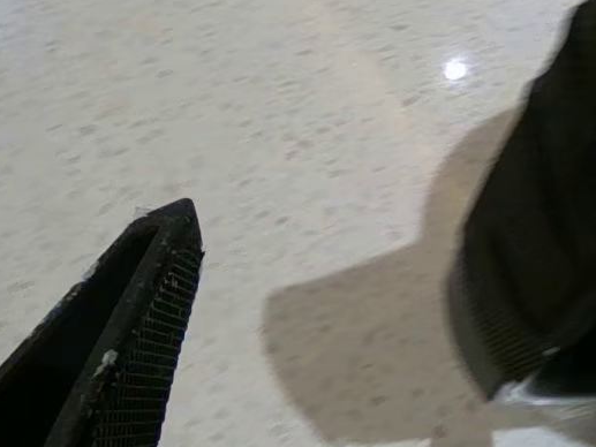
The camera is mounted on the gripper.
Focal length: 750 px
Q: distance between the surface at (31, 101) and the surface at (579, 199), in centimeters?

21.4 cm.

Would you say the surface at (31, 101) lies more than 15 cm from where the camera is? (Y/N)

Y.

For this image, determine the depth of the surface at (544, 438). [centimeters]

20.7 cm.

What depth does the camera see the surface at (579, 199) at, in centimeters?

11.4 cm.

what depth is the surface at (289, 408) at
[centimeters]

21.7 cm.

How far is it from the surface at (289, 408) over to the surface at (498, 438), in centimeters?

6.1 cm.

